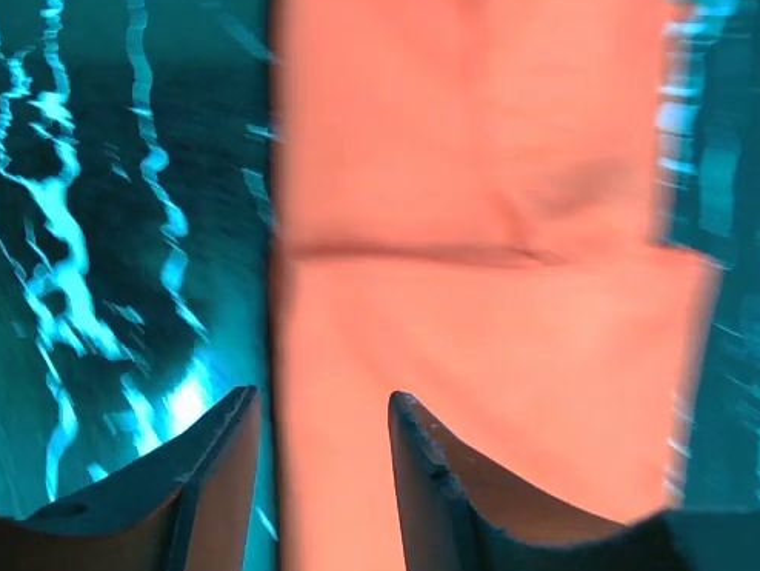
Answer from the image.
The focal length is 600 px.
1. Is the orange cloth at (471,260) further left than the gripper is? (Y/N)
N.
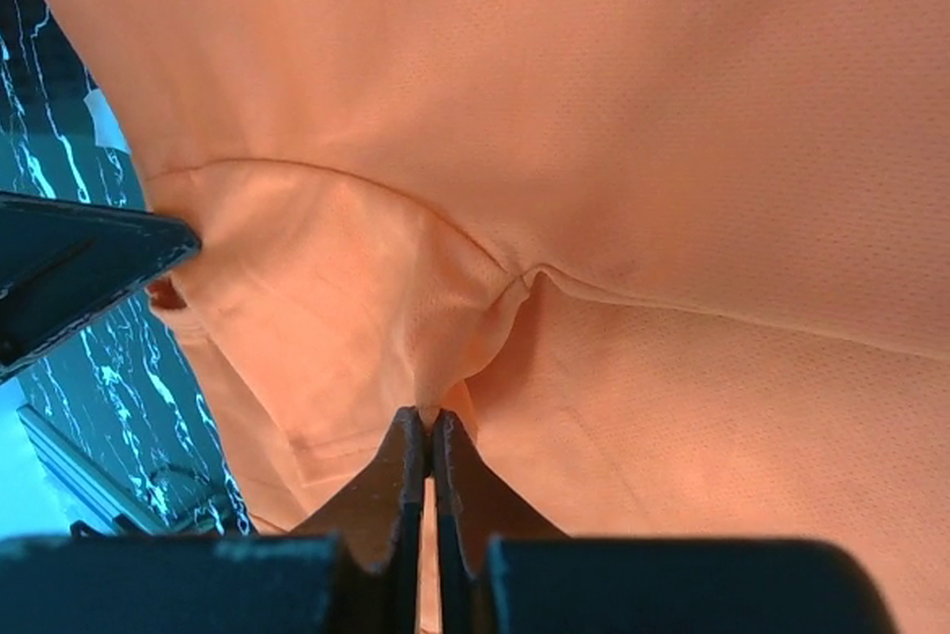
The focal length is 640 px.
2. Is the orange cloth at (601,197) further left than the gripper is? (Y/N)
N.
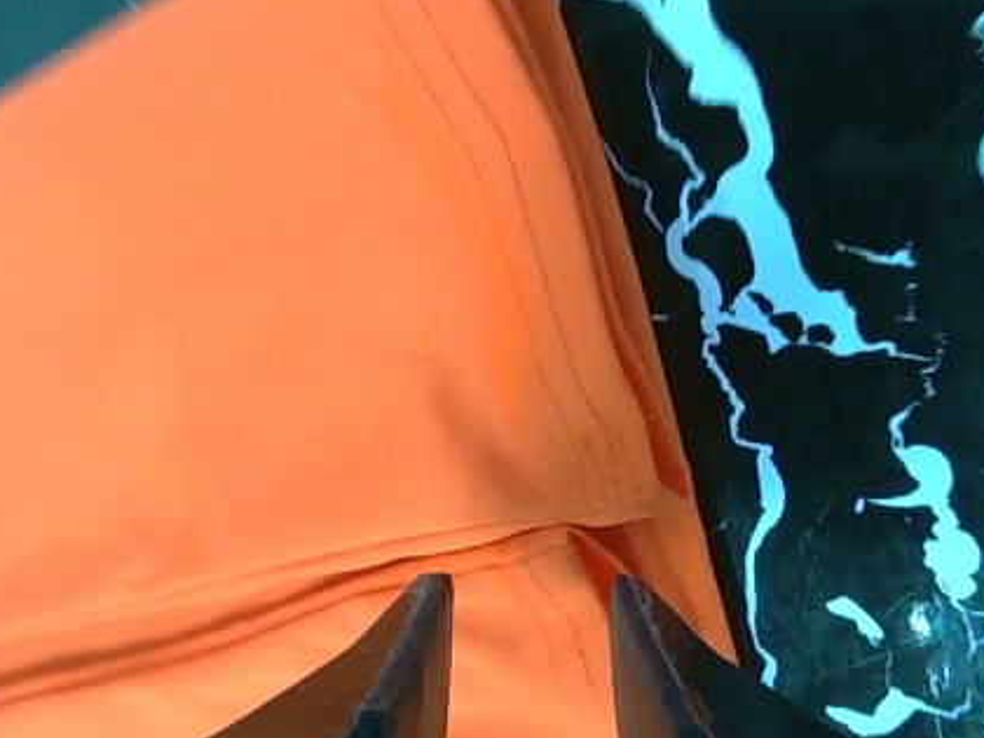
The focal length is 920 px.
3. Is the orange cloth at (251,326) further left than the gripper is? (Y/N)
Y.
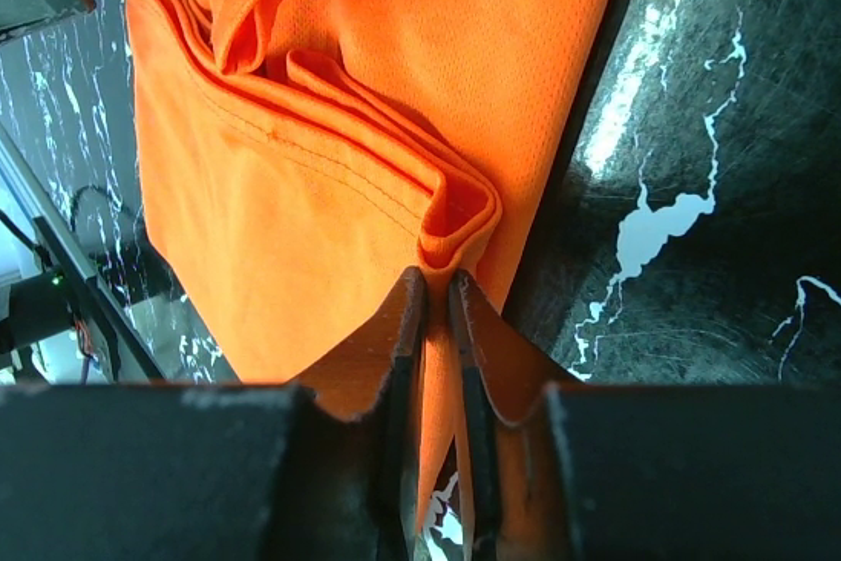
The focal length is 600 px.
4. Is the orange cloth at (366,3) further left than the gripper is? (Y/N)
Y.
